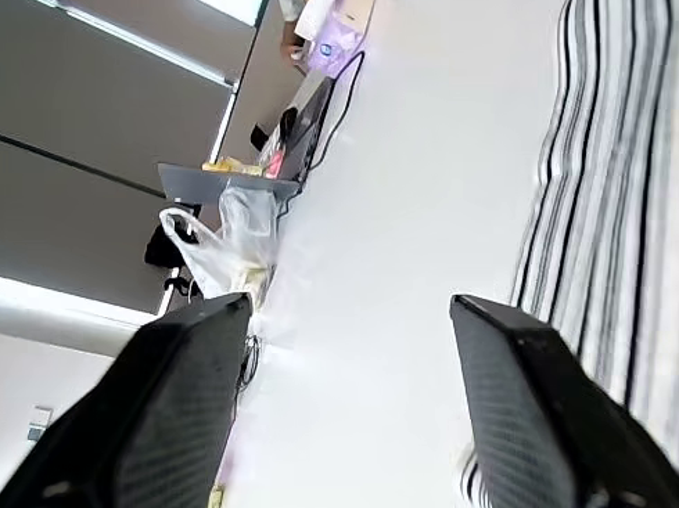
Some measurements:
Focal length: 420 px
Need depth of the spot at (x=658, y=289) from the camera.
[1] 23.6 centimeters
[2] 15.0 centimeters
2
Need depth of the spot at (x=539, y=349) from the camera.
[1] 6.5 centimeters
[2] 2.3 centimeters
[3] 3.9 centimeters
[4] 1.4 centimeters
1
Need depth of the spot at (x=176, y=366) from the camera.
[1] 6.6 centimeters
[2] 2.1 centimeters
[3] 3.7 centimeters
1
